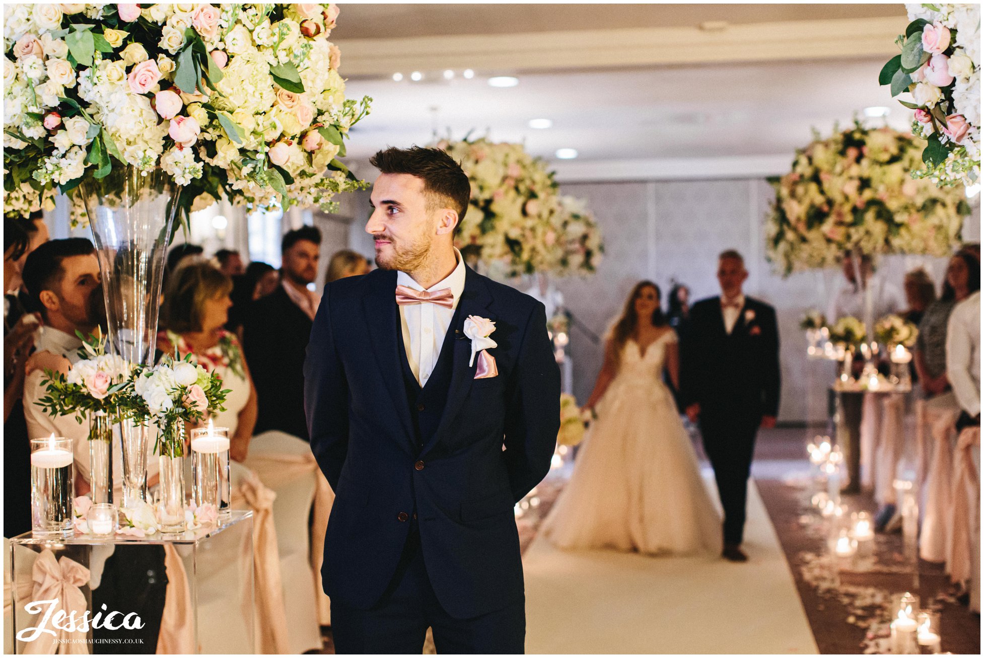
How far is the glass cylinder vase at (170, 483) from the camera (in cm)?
227.7
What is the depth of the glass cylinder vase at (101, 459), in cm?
229.3
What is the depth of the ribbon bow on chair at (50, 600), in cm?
218.6
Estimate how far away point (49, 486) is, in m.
2.234
